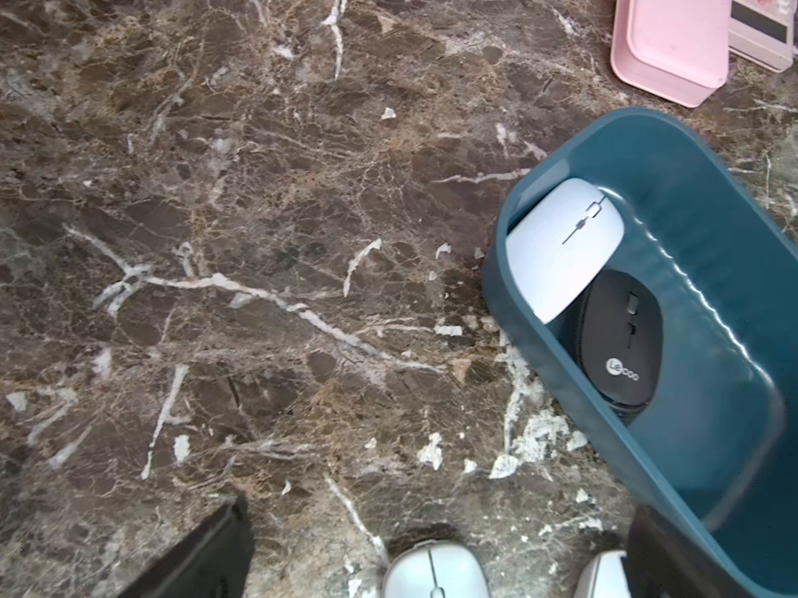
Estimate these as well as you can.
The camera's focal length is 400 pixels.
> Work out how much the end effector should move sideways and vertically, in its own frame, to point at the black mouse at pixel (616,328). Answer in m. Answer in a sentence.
To line the gripper up with the black mouse at pixel (616,328) in its own frame, it should move 0.112 metres right and 0.038 metres down.
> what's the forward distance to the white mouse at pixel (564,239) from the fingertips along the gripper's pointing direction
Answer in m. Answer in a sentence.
The forward distance from the fingertips along the gripper's pointing direction to the white mouse at pixel (564,239) is 0.179 metres.
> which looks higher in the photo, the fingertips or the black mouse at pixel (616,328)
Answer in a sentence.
The black mouse at pixel (616,328) is higher in the photo.
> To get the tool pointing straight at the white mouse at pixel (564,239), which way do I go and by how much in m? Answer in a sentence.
In the plane at right angles to the fingers, the tool must move to align with the white mouse at pixel (564,239) by 0.082 metres right and 0.006 metres up.
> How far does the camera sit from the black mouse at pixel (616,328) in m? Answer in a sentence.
Measured from the camera, the black mouse at pixel (616,328) is 0.246 metres away.
